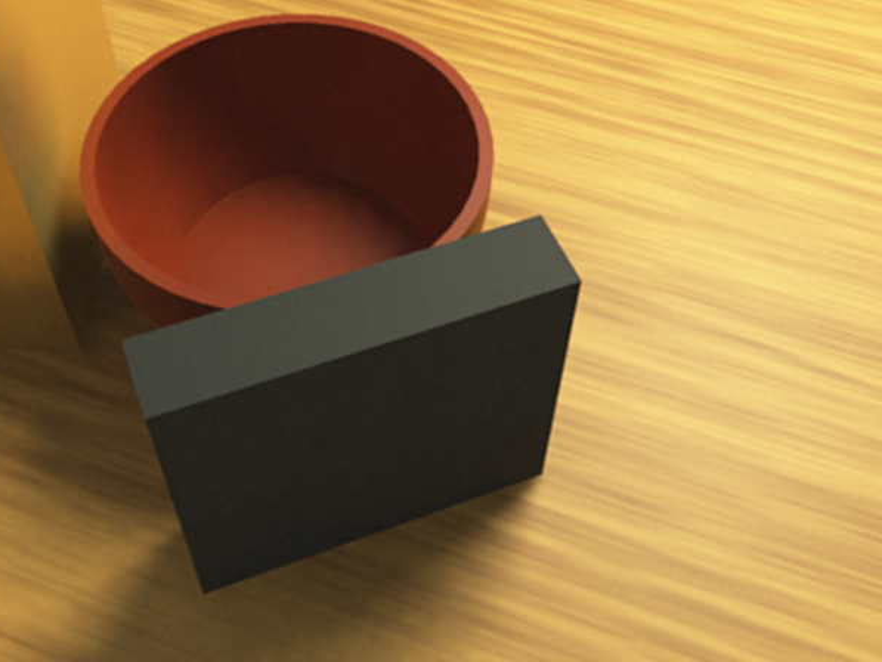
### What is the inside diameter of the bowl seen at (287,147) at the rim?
approx. 111 mm

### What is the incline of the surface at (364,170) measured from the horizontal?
approx. 53°

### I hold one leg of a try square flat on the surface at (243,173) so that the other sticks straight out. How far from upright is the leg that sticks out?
approx. 52°

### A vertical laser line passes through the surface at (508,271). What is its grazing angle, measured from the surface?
approx. 90°

